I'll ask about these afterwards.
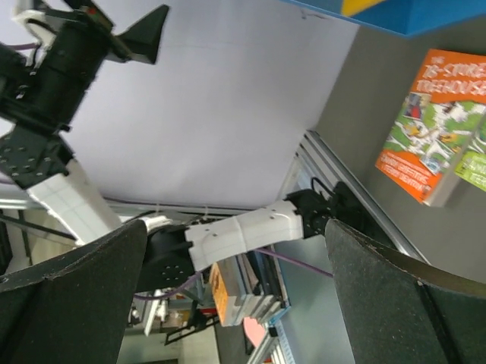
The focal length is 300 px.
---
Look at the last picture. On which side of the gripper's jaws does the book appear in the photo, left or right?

right

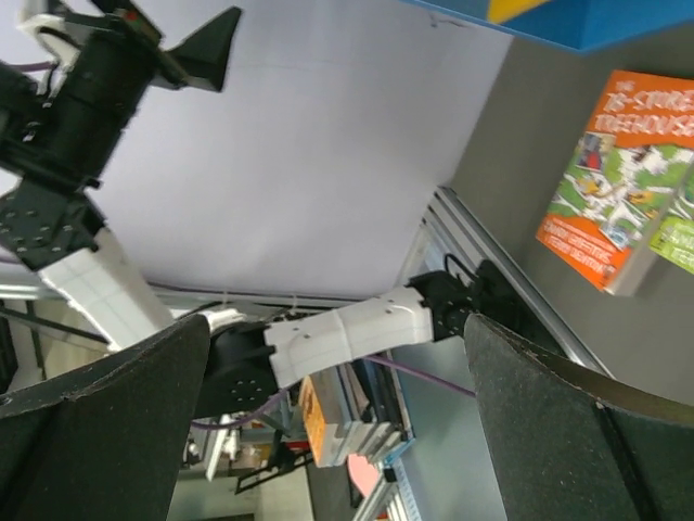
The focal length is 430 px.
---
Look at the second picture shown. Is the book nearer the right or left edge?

right

